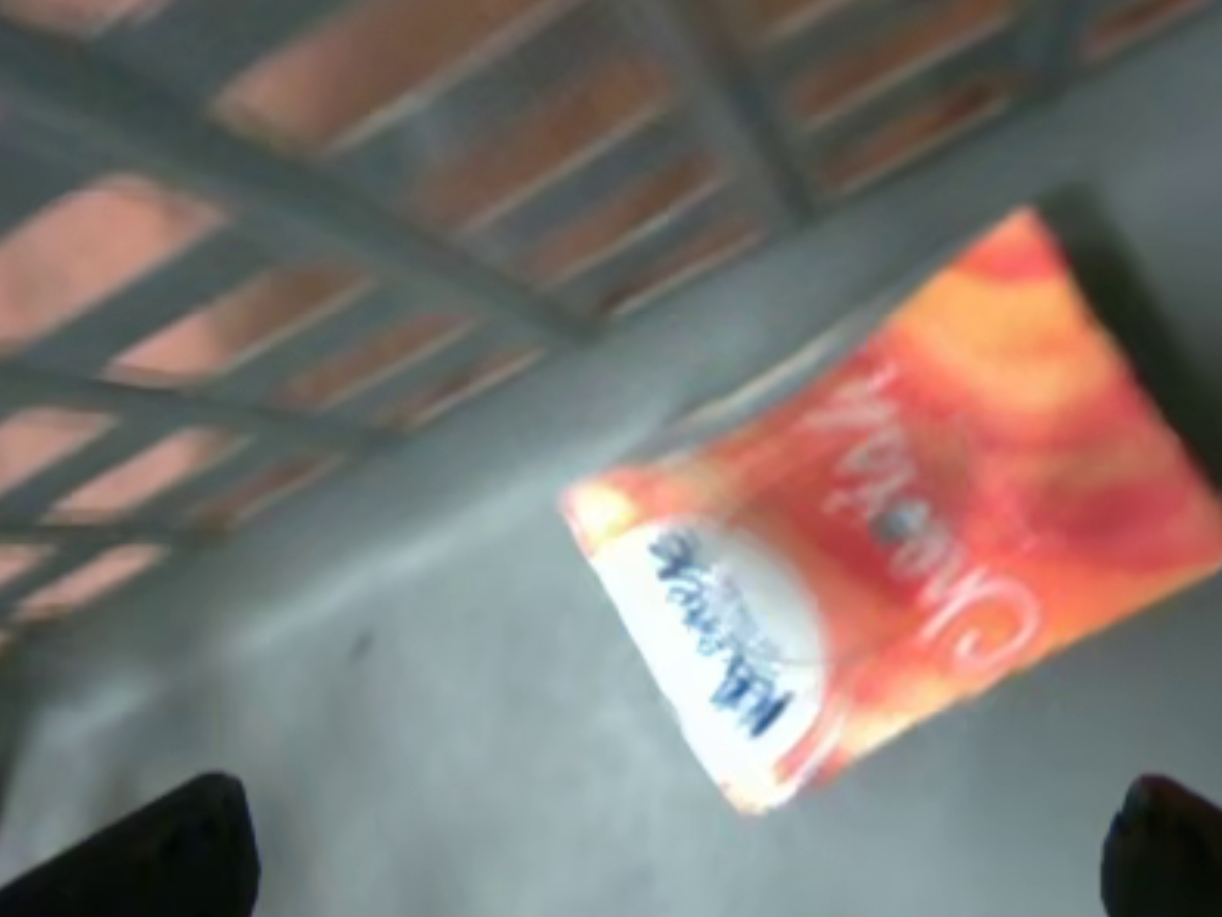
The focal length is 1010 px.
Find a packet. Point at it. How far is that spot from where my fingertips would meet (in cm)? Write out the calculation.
Where the fingertips would meet: at (665, 834), depth ~ 9.5 cm
Packet: at (859, 554), depth ~ 13.1 cm
Ahead = object depth - fingertip depth = 13.1 - 9.5 = 3.6 cm
Right of the fingertips ~ 2.5 cm
Down from the fingertips ~ -2.4 cm
Straight-line distance = sqrt(ahead**2 + right**2 + down**2) = sqrt(3.6**2 + 2.5**2 + (-2.4)**2) = 5.0 cm
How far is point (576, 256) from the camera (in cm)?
12.8
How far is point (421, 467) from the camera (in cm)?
17.2
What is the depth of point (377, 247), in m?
0.106
